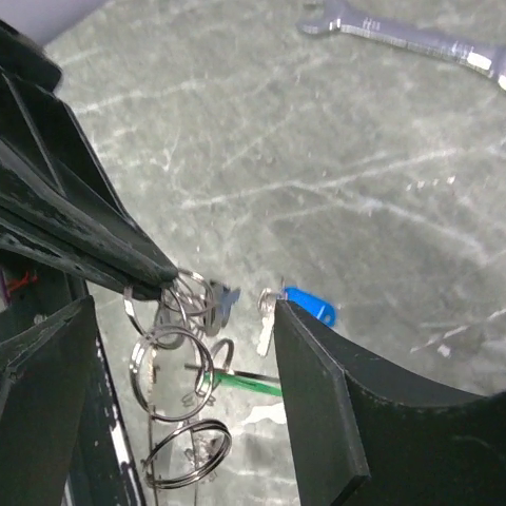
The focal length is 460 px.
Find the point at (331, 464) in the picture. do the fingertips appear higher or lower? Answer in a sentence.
In the picture, the fingertips appear higher than the point at (331, 464).

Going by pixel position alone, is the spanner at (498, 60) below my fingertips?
No.

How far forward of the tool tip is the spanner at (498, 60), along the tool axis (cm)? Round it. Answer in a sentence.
Moving straight along its axis, the tool tip reaches the level of the spanner at (498, 60) after 26 cm.

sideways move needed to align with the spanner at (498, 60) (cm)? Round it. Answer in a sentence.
Compared with the fingertips, the spanner at (498, 60) sits off to the side by 23 cm to the right.

